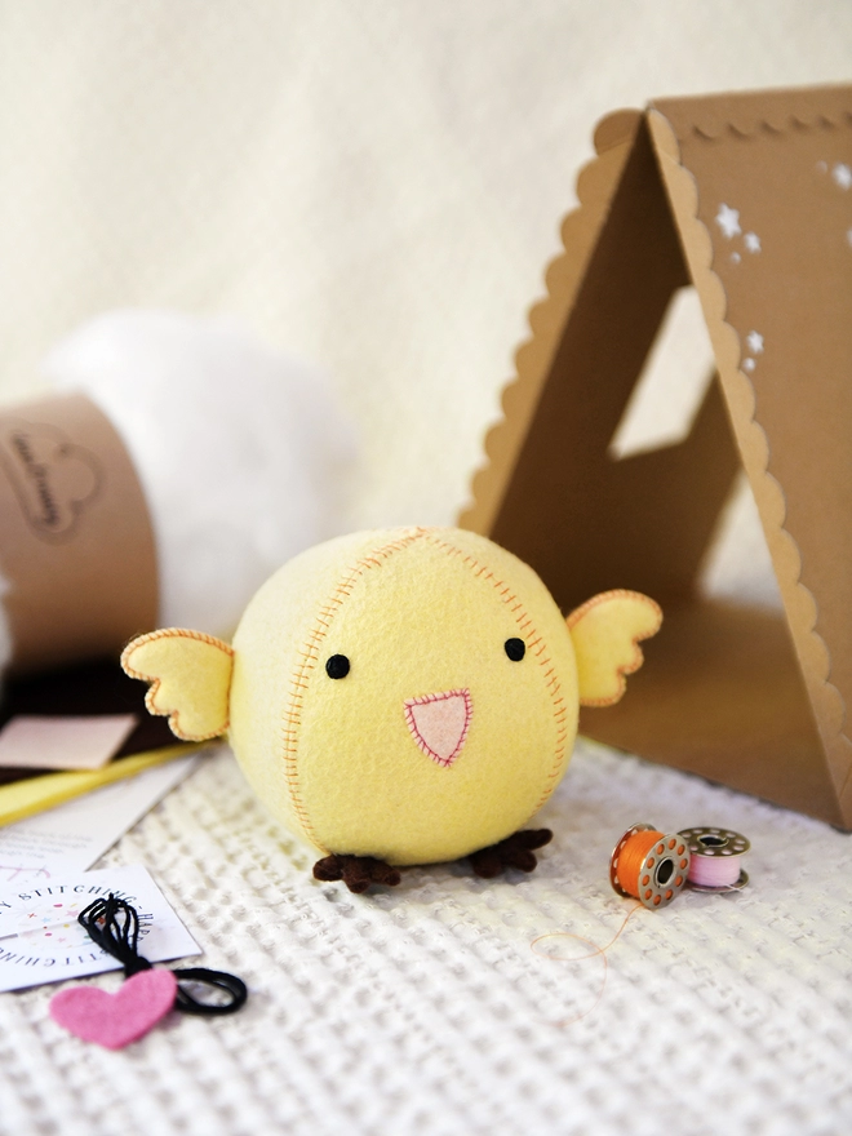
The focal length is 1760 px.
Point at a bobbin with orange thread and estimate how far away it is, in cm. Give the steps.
Location: (649, 865)
Endpoints: (609, 864), (688, 868)
Apparent size = √((688 - 609)² + (868 - 864)²) = 79 px
Real size ≈ 1.9 cm
Distance = focal length · real size / apparent size = 1760 · 1.9 / 79 = 42.3 cm
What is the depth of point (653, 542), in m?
0.654
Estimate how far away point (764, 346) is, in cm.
47.0
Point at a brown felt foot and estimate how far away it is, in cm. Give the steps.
Location: (356, 872)
Endpoints: (314, 866), (400, 877)
Apparent size = √((400 - 314)² + (877 - 866)²) = 87 px
Real size ≈ 2.2 cm
Distance = focal length · real size / apparent size = 1760 · 2.2 / 87 = 44.5 cm
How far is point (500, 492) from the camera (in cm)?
54.1
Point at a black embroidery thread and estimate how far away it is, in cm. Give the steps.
Location: (124, 945)
Endpoints: (83, 910), (236, 1010)
Apparent size = √((236 - 83)² + (1010 - 910)²) = 183 px
Real size ≈ 4.3 cm
Distance = focal length · real size / apparent size = 1760 · 4.3 / 183 = 41.4 cm
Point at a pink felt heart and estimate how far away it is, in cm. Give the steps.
Location: (116, 1008)
Endpoints: (56, 1021), (176, 994)
Apparent size = √((176 - 56)² + (1021 - 994)²) = 123 px
Real size ≈ 2.7 cm
Distance = focal length · real size / apparent size = 1760 · 2.7 / 123 = 38.6 cm
